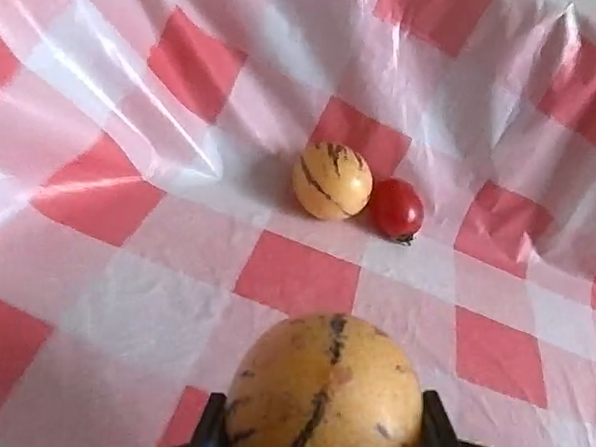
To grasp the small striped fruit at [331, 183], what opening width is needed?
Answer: Somewhere near 1.8 inches.
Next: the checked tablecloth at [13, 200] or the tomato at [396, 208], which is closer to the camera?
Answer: The nearer one is the checked tablecloth.
